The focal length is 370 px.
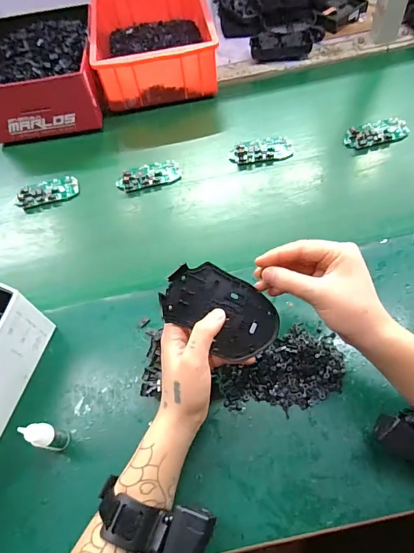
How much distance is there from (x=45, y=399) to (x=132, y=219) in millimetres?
276

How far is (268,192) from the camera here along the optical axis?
1.821 feet

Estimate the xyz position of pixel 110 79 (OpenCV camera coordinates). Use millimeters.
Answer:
(-155, -314, 639)

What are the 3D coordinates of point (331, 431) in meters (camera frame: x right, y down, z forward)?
(0.130, 0.161, 0.363)

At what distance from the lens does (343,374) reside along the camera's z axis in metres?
0.392

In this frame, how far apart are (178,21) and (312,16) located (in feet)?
0.871

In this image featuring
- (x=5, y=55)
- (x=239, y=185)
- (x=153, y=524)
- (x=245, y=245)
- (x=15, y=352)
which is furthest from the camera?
(x=5, y=55)

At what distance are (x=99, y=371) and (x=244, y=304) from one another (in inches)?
7.62

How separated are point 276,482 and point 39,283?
38.3 centimetres

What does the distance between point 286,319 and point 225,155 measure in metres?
0.302

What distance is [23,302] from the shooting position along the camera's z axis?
0.394 m

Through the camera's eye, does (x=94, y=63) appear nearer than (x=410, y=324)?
No

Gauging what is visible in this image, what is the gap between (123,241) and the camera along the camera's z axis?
0.542 meters

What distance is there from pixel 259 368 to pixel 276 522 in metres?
0.151

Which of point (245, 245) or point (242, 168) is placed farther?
point (242, 168)

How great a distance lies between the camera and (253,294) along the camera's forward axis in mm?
357

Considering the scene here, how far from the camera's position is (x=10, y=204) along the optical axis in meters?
0.598

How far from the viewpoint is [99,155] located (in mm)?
639

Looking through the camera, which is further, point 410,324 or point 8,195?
point 8,195

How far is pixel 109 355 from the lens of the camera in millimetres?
432

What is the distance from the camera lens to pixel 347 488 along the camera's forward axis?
33.3cm

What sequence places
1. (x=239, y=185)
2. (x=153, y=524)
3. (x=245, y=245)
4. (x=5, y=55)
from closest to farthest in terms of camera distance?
(x=153, y=524) < (x=245, y=245) < (x=239, y=185) < (x=5, y=55)

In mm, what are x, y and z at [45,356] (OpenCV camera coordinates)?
(-192, 98, 439)
